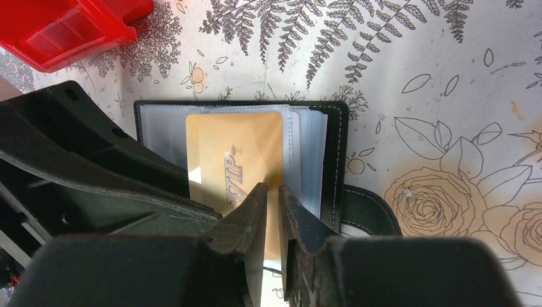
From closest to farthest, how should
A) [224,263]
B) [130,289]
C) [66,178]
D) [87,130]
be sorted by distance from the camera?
[130,289]
[224,263]
[66,178]
[87,130]

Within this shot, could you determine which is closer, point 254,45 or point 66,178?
point 66,178

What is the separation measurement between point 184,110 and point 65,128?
0.069 meters

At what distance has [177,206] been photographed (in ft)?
0.465

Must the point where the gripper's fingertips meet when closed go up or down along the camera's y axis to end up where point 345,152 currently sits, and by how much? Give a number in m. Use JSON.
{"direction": "up", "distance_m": 0.020}

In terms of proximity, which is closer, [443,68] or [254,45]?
[443,68]

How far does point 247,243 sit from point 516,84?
115 millimetres

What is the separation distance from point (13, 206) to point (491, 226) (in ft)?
0.725

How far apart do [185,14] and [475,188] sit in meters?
0.187

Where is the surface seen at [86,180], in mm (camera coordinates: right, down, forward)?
(-89, 11, 130)

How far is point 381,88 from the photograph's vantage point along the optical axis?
127 mm

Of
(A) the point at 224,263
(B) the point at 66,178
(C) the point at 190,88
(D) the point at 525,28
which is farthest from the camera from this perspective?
(C) the point at 190,88

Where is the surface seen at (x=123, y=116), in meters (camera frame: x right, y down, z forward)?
(-0.124, -0.033, 0.227)

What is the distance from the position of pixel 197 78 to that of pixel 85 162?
82mm

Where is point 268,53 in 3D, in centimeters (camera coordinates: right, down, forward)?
(-0.3, -5.7, 15.3)

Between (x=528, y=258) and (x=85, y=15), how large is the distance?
249mm

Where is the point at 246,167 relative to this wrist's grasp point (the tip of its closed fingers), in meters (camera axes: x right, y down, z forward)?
(-0.014, -0.012, 0.004)

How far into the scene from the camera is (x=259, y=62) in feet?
0.513

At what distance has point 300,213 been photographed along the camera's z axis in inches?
3.91

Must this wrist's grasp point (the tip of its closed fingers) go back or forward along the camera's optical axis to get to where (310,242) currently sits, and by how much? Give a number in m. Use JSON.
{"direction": "back", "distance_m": 0.077}

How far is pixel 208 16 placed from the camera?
0.554 feet

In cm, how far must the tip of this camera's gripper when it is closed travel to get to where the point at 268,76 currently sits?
6.3

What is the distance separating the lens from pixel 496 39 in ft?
0.343

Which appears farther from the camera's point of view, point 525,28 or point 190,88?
point 190,88

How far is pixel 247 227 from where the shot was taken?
0.291ft

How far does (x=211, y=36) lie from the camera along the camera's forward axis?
6.70 inches

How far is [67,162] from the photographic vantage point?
0.131m
